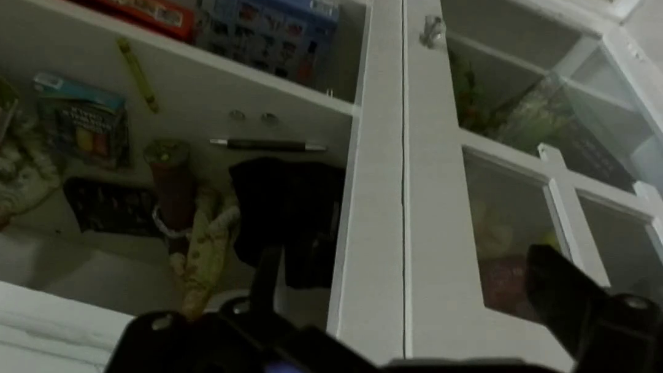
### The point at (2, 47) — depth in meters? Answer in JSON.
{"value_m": 0.464}

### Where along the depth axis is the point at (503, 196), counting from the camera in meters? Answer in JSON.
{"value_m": 0.527}

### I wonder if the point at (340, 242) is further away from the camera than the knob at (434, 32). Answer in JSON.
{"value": false}

